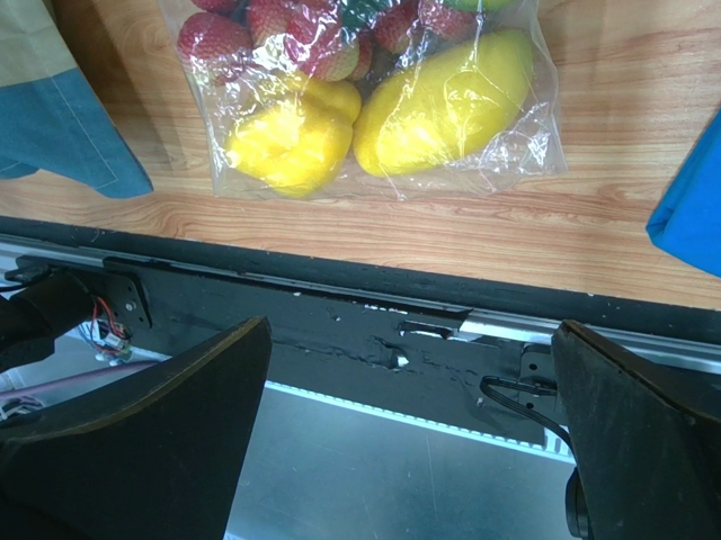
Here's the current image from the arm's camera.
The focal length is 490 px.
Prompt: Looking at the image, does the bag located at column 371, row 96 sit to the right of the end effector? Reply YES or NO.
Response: NO

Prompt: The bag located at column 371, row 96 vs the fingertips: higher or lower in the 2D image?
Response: higher

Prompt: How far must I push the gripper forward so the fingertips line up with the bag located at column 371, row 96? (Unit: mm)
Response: roughly 156mm

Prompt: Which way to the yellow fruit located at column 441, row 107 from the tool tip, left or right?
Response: right

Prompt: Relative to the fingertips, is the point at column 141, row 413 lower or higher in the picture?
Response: lower

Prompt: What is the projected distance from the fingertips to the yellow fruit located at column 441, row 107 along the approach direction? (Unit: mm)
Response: roughly 141mm

